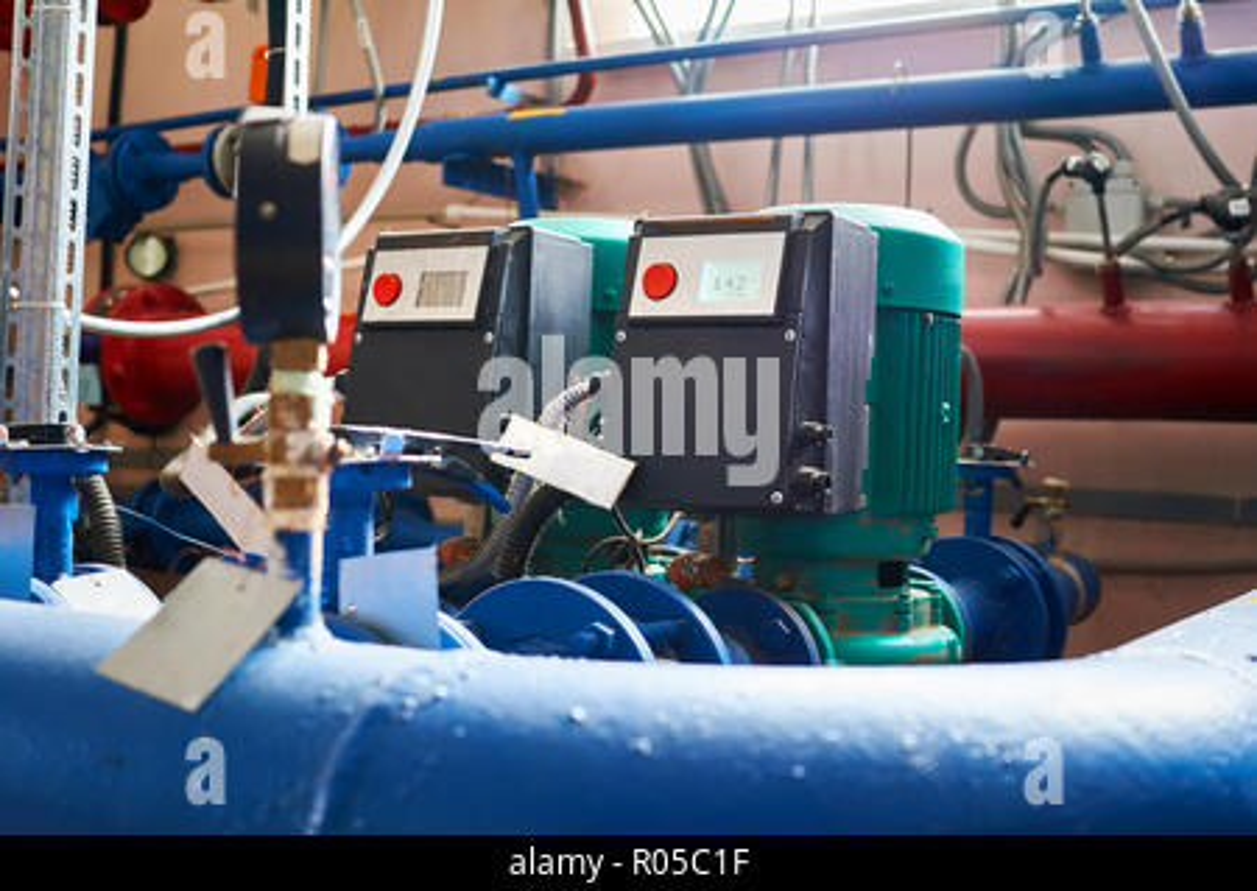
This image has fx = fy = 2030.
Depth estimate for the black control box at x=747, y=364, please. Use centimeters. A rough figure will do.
206

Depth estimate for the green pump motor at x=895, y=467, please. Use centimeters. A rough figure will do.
227

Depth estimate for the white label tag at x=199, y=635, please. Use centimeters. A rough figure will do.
137

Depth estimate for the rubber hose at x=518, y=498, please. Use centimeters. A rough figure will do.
213

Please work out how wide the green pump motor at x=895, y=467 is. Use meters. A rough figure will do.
0.24

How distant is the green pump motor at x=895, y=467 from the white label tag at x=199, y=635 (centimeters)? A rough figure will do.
107

